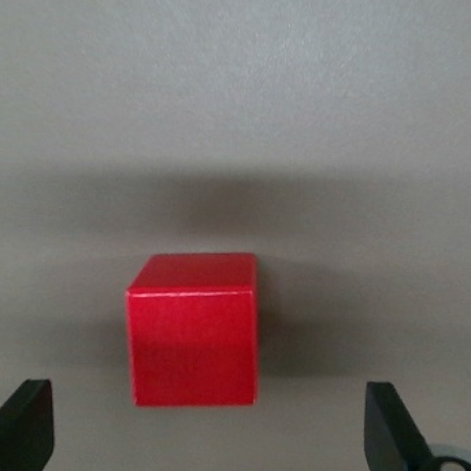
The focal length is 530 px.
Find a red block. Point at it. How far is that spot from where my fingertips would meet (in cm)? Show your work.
Where the fingertips would meet: at (210, 394), depth ≈ 16.4 cm
Red block: at (192, 329), depth ≈ 19.9 cm
Ahead = object depth − fingertip depth = 19.9 − 16.4 = 3.5 cm
Right of the fingertips ≈ -0.9 cm
Down from the fingertips ≈ -1.1 cm
Total distance = √(ahead² + right² + down²) = √(3.5² + (-0.9)² + (-1.1)²) = 3.8 cm
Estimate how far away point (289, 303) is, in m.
0.247
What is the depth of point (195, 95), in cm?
23.3
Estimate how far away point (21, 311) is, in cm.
24.9
